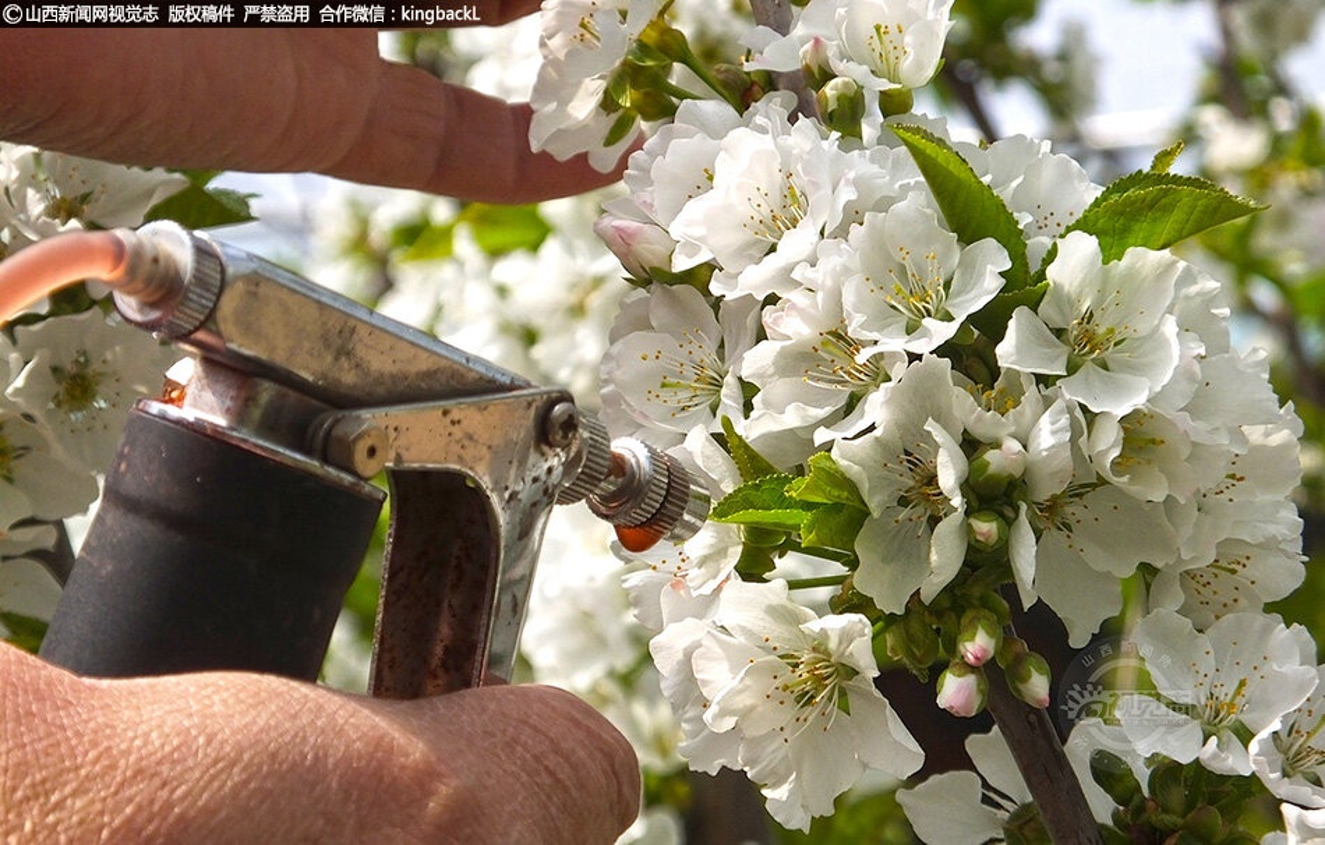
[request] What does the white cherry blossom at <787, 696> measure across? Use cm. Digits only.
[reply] 4.4
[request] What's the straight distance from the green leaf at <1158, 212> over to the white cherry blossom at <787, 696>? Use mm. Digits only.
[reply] 98
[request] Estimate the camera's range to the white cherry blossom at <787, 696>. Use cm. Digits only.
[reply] 36.9
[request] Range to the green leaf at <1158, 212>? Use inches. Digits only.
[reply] 14.4
